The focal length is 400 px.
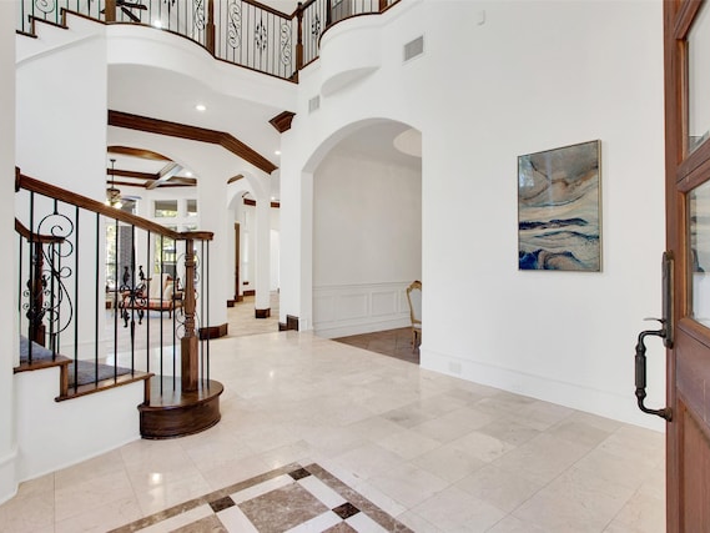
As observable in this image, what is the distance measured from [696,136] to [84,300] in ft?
18.0

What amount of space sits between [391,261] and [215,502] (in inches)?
243

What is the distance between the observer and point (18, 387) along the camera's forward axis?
2212 mm

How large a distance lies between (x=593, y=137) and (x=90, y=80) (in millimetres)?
5257

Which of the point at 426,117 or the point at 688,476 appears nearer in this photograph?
the point at 688,476

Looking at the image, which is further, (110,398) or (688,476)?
(110,398)

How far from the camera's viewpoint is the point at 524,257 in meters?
3.61

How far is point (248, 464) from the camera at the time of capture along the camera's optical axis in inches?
96.0

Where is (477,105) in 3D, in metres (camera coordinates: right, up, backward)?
(1.22, 1.61, -4.00)

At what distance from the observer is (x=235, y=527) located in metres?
1.87

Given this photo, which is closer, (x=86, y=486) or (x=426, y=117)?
(x=86, y=486)

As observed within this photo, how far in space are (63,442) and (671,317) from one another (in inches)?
119

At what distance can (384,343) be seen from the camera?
6411 millimetres

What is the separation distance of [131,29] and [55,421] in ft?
14.5

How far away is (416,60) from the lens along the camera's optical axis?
4.59 meters

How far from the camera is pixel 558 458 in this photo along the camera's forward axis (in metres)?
2.48

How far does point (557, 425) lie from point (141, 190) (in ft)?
39.3

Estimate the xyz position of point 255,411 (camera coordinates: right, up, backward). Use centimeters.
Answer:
(-81, -117, -329)

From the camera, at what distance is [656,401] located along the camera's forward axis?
289cm

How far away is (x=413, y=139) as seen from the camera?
6897 millimetres

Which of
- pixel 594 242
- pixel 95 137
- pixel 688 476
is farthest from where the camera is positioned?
pixel 95 137

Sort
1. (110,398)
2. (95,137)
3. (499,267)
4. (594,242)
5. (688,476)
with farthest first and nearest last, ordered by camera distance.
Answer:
(95,137), (499,267), (594,242), (110,398), (688,476)

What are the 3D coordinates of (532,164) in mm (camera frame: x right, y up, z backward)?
(1569, 905, -3539)
